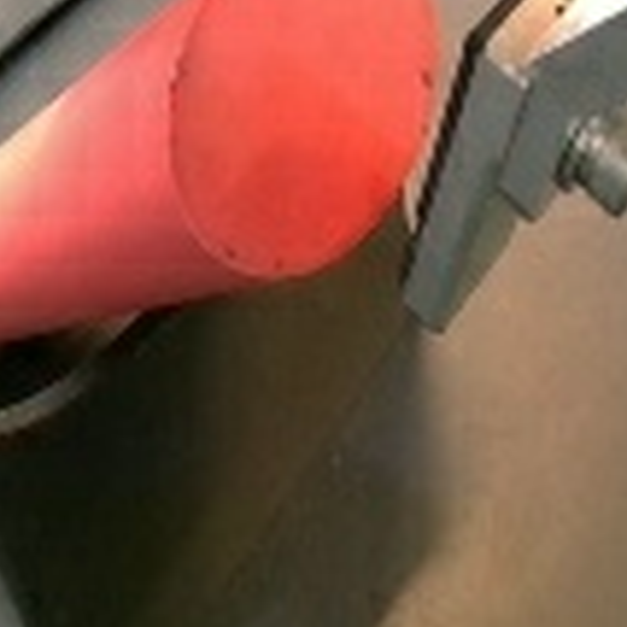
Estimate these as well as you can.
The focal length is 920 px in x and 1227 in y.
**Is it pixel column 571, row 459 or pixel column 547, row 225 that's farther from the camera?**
Pixel column 547, row 225.

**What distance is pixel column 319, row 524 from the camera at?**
8.6 in.

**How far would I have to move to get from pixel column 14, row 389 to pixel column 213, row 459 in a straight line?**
3.2 in.

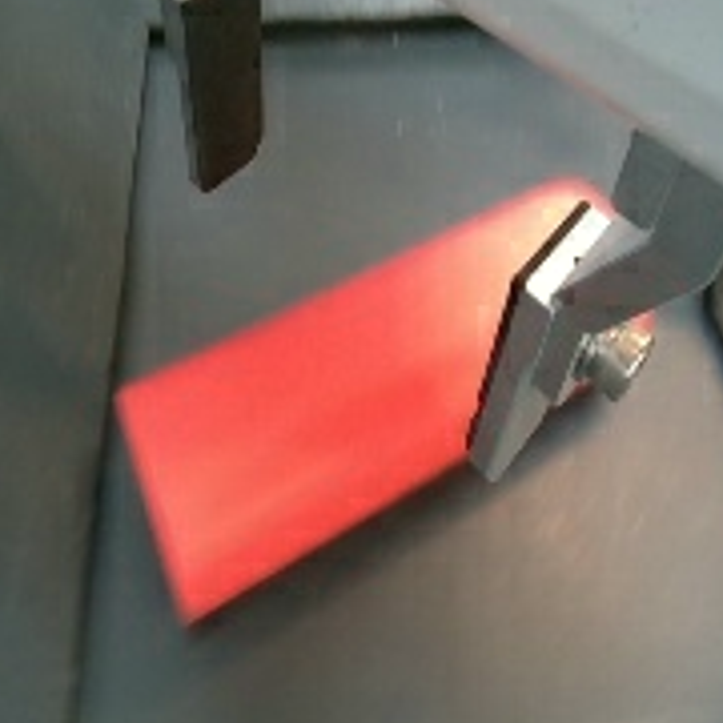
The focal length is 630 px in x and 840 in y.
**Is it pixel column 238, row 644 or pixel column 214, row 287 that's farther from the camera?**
Pixel column 214, row 287.

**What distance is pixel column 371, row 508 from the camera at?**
6.5 in.

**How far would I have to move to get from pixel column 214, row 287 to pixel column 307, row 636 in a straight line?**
4.1 in.

